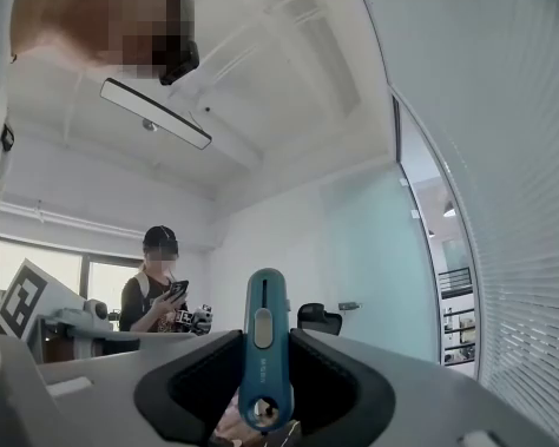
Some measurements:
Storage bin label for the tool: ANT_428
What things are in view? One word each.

Knife, person, phone, cap, chair, light, door, blinds

Depth difference? the spot at pixel (293, 269) vs. the utility knife at (265, 298). Answer in metres.

approx. 1.93 m

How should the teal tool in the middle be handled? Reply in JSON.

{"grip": "hold firmly by the body", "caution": "keep the blade retracted when not cutting"}

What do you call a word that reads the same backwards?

A palindrome

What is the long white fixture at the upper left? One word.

Light

How much farther than the spot at pixel (267, 303) is the spot at pixel (199, 261) from the camera? Answer in metres.

approx. 2.93 m

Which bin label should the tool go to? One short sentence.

The tool should go to the bin labelled ANT_428.

